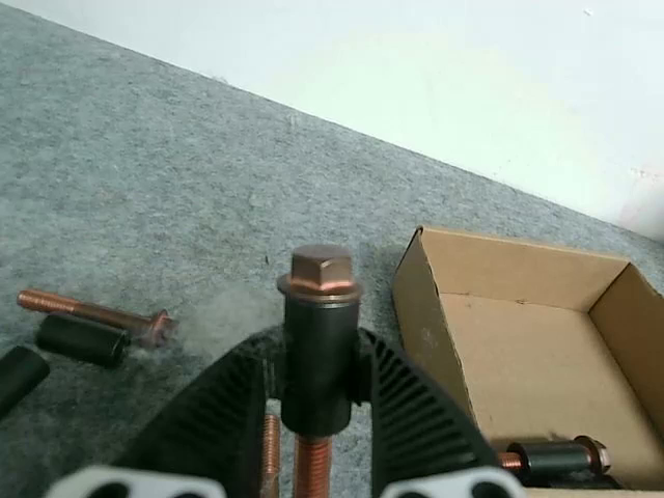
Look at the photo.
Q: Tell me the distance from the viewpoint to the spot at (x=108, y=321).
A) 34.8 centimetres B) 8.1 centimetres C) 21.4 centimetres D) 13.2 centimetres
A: C
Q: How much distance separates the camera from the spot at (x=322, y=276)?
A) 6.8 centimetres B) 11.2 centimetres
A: B
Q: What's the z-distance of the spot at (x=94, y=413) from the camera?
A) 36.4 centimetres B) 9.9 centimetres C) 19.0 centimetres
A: C
